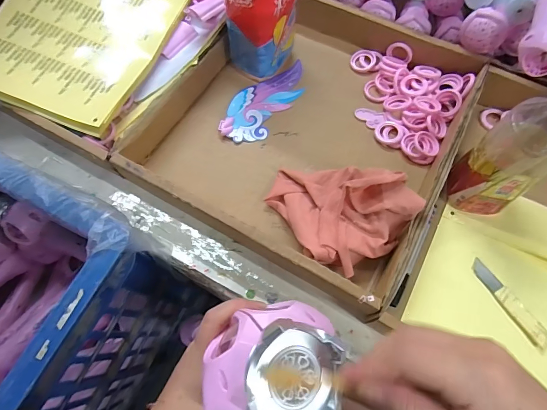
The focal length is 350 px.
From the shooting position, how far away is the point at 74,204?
34.0cm

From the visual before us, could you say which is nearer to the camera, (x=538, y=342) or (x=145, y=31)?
(x=538, y=342)

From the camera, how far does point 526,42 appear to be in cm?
38.3

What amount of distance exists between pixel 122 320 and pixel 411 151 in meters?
0.449

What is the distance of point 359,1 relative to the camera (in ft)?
1.753

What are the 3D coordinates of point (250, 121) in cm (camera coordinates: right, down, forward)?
(-3.2, -11.6, 48.9)

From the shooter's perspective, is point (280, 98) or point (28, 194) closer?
point (28, 194)

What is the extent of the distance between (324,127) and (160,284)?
1.069 ft

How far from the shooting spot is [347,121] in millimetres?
493

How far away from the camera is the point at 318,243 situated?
384 mm

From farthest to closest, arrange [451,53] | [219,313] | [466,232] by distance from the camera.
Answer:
[451,53], [466,232], [219,313]

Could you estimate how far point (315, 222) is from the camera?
0.405 m

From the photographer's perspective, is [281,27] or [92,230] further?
[281,27]

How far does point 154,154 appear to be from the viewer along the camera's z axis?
46.9 cm

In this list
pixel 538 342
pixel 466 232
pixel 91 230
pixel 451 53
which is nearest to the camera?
pixel 91 230

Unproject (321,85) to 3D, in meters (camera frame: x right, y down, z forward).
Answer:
(0.071, -0.177, 0.520)

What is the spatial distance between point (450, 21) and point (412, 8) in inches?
2.22

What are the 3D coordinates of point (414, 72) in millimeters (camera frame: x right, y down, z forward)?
(201, -190, 502)

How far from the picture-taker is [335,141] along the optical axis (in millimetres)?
483

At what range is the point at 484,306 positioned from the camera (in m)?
0.392

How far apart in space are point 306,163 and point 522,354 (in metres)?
0.324

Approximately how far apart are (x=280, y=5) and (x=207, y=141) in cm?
19.0

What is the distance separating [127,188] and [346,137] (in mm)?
299
